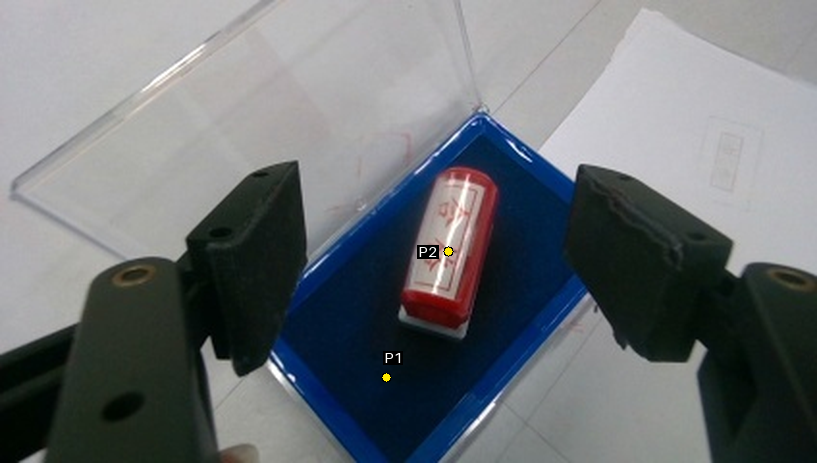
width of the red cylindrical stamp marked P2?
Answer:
The red cylindrical stamp marked P2: about 2.4cm.
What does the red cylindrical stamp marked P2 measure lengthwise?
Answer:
Somewhere around 5.8cm.
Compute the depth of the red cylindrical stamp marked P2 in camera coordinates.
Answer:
About 13.9cm from the camera.
